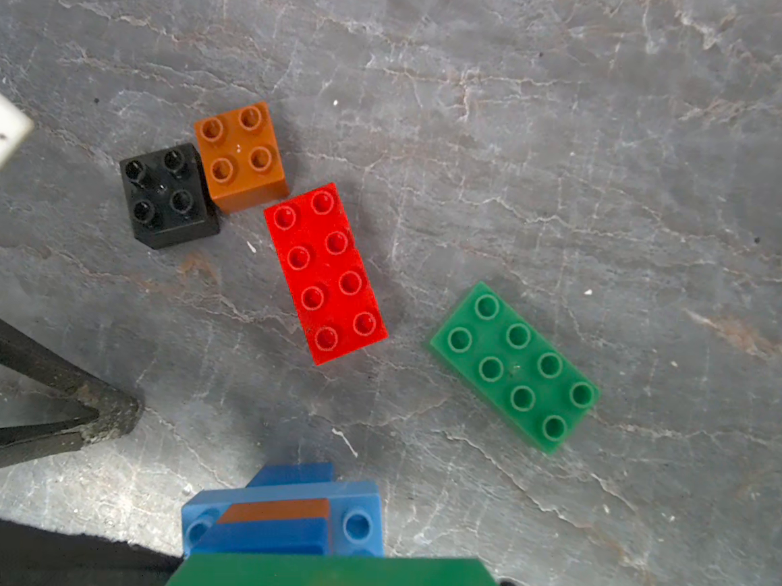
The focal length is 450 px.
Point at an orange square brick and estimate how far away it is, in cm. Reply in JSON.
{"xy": [233, 137], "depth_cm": 18.6}
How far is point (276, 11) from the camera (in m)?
0.208
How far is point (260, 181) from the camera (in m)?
0.185
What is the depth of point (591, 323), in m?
0.200
